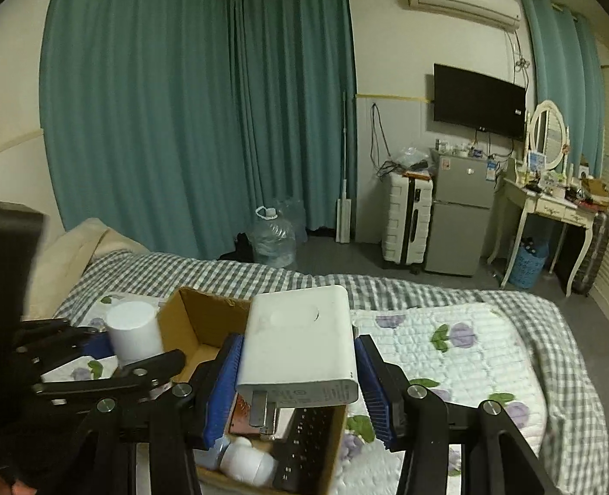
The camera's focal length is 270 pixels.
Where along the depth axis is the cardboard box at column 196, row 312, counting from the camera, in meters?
0.307

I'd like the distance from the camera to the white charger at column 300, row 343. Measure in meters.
0.105

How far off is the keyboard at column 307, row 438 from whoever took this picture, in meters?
0.217

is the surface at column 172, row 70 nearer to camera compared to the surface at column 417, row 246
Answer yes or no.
yes

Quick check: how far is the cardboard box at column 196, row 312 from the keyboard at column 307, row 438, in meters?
0.197

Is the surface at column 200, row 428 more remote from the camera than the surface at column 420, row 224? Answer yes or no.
no

